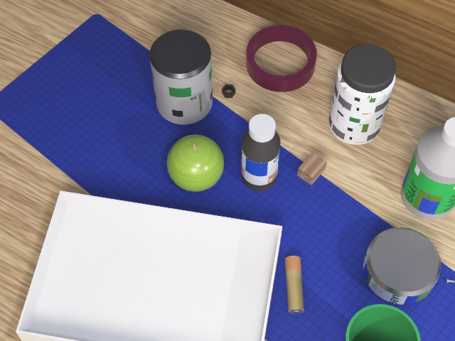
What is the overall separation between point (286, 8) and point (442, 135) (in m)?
0.75

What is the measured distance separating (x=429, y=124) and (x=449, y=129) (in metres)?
0.19

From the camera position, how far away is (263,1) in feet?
5.24

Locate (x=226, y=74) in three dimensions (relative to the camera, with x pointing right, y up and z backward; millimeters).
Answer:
(-1, 128, -1106)

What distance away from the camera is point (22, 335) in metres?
0.90

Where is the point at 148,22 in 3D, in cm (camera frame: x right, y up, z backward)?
(-11.1, 20.7, -115.0)

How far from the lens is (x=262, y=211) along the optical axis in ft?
3.30

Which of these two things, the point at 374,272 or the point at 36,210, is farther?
the point at 36,210

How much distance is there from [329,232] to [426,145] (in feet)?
0.53

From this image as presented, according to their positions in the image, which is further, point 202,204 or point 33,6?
point 33,6

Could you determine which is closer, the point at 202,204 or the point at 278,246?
the point at 278,246

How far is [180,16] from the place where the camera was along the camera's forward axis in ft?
3.79

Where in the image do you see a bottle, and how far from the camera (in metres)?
(260, 153), 0.944 metres

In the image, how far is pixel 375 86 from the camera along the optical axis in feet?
3.08

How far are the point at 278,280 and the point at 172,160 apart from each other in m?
0.19

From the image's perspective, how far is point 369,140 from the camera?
104.2cm

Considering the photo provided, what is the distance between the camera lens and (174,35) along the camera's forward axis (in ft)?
3.28

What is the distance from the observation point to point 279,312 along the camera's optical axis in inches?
37.07
